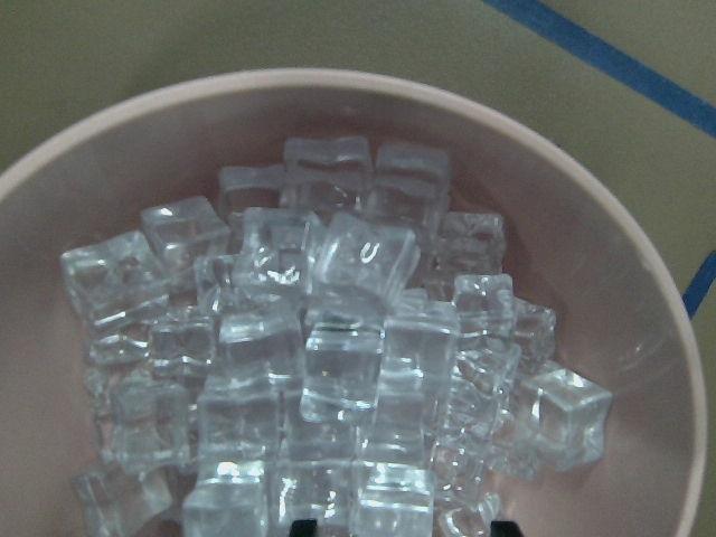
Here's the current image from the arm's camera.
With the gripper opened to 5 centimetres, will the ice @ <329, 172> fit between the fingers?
Yes
